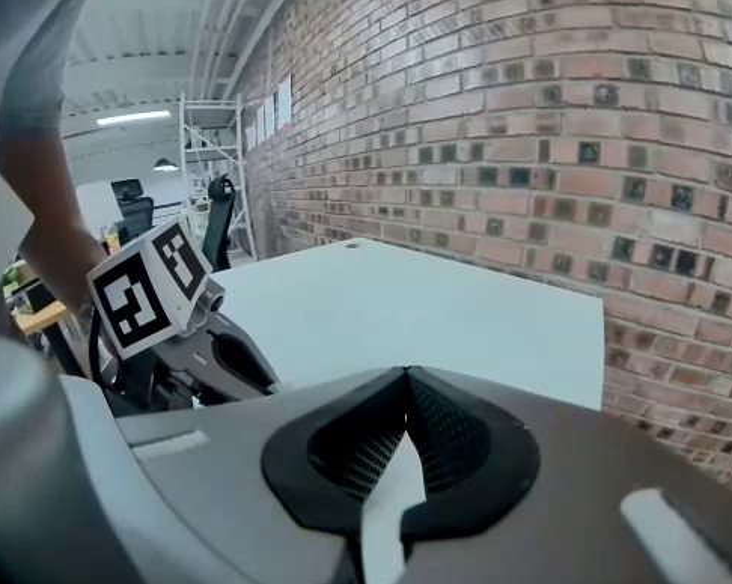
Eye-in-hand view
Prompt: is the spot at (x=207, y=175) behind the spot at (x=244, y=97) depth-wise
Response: Yep.

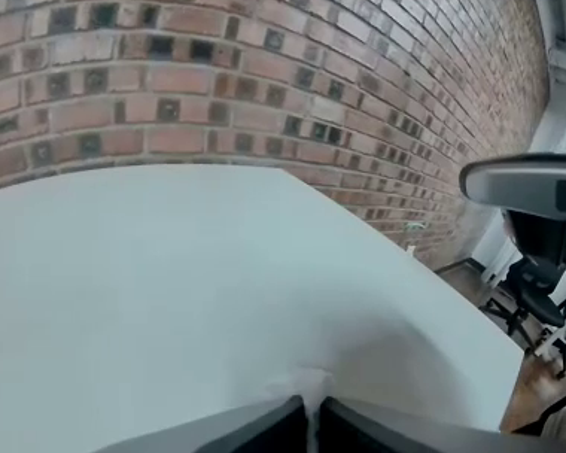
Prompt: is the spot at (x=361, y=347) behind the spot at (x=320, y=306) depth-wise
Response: Nope.

